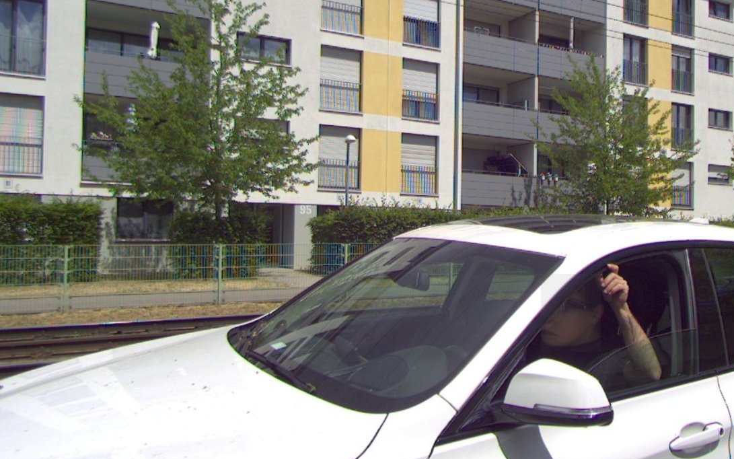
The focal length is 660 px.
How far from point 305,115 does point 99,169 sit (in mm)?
6770

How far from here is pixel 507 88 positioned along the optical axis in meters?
29.1

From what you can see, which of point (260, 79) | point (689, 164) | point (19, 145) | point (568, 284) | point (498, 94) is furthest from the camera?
point (689, 164)

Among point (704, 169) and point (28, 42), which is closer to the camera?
point (28, 42)

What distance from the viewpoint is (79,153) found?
20453mm

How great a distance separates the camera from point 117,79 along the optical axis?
68.7ft

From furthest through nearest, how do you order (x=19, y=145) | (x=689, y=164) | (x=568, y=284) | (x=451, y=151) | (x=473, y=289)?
(x=689, y=164)
(x=451, y=151)
(x=19, y=145)
(x=473, y=289)
(x=568, y=284)

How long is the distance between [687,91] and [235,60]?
2335 centimetres

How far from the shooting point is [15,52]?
785 inches

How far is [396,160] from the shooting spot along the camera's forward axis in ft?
81.5

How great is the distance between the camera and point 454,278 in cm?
332

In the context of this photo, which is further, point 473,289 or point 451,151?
point 451,151

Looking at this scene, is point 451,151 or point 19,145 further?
point 451,151

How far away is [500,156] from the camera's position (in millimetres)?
28134

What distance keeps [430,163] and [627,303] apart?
23.5 meters

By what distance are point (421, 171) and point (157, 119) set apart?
11734 mm

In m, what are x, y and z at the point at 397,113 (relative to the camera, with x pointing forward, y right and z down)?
(24.81, 1.19, -4.18)

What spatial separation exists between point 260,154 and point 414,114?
7.74m

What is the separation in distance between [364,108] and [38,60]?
33.9 feet

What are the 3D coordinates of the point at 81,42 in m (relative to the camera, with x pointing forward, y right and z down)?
(20.58, -8.48, -5.41)

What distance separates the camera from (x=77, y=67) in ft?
66.8

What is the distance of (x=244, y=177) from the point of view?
17291 millimetres

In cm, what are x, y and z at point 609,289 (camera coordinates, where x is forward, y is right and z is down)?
(203, 77, 18)
